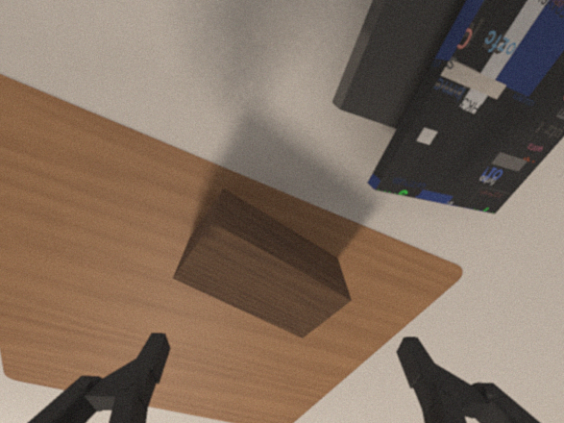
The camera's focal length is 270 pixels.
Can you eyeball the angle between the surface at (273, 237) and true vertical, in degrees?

0

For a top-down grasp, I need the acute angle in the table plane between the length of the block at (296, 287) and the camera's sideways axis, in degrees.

37

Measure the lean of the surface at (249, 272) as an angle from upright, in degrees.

90

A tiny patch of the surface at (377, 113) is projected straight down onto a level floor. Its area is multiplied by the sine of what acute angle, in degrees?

90

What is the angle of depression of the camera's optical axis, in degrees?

60

